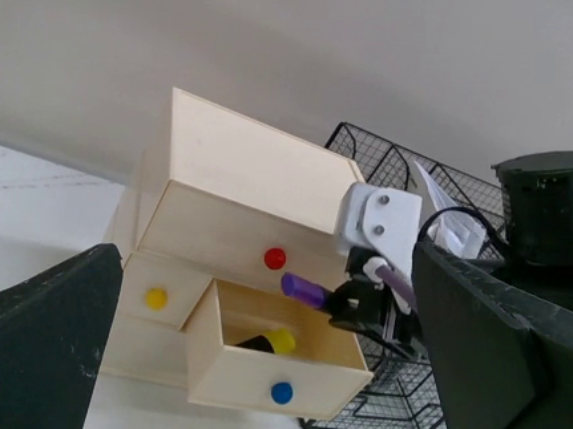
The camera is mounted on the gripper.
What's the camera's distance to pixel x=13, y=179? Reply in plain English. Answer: Somewhere near 65.6 cm.
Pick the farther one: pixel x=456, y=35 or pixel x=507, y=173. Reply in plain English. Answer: pixel x=456, y=35
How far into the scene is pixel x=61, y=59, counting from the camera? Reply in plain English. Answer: Depth: 66.5 cm.
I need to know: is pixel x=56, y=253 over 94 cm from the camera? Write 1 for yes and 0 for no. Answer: 0
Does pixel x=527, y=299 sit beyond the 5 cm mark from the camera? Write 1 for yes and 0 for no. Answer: 1
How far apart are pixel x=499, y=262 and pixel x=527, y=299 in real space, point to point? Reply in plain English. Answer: Approximately 24.6 cm.
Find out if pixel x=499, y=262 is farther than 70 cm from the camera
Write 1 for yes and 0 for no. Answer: 0
